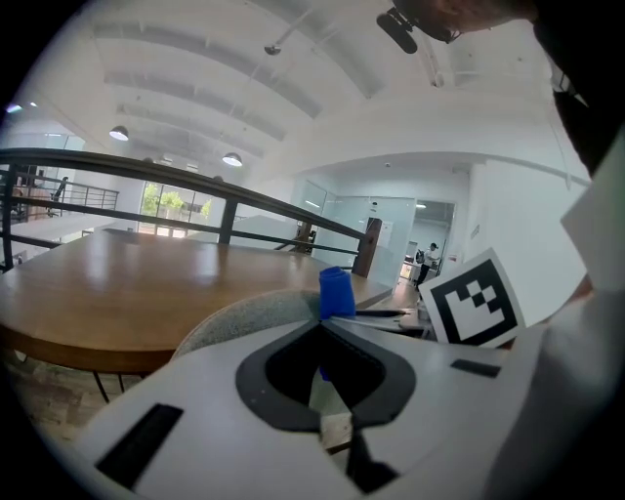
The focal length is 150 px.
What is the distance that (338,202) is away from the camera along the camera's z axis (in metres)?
4.711

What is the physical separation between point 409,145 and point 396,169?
193.7cm

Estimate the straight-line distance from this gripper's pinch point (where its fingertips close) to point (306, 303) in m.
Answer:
0.070

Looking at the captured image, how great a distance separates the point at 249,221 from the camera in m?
2.081

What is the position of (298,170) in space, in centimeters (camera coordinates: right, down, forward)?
(-38.8, -176.7, 307.5)

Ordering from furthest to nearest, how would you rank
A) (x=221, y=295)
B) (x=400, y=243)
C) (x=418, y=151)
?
1. (x=400, y=243)
2. (x=418, y=151)
3. (x=221, y=295)

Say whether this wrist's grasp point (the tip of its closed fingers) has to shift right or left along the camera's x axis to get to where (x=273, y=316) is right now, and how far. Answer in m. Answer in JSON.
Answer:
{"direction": "left", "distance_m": 0.051}

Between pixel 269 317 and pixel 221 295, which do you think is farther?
pixel 221 295

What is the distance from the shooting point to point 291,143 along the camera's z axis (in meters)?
3.487

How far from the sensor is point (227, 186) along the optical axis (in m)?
0.614

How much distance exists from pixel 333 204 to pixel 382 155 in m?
3.124

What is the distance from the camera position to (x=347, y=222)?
4423mm

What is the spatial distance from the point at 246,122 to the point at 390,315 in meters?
4.919

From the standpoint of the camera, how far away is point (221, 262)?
38.3 cm

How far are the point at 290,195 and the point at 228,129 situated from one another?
2.957m

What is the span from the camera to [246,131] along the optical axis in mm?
3436

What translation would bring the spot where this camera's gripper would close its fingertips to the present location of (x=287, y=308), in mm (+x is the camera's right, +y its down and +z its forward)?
(-39, 12, 46)

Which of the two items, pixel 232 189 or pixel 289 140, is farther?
pixel 289 140

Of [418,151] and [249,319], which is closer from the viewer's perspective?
[249,319]

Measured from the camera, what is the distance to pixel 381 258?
11.896 feet

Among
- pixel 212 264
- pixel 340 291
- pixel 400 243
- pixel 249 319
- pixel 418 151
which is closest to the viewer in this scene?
pixel 249 319

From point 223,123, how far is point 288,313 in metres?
5.293

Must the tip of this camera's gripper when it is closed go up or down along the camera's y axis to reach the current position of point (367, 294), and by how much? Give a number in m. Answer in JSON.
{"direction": "down", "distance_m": 0.080}

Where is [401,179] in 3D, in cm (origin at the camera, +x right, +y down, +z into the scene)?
(221.8, -180.7, 329.6)

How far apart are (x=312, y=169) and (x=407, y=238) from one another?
2688 millimetres

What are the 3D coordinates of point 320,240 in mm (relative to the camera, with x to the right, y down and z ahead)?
(164, -271, 4715)

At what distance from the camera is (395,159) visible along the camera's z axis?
1.730 meters
